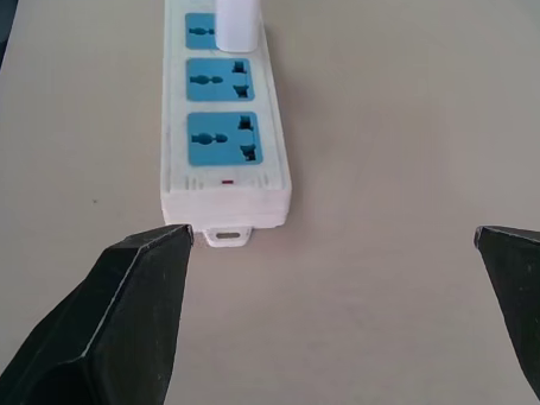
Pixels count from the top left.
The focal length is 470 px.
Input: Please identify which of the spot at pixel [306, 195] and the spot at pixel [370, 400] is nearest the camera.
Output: spot at pixel [370, 400]
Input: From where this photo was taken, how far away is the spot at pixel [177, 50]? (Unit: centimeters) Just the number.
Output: 25.2
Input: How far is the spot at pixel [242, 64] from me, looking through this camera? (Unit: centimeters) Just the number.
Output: 25.1
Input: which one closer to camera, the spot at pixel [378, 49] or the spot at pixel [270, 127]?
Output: spot at pixel [270, 127]
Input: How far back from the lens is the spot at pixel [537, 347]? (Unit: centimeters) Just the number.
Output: 7.8
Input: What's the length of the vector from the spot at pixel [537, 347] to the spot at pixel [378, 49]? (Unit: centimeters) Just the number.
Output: 29.2
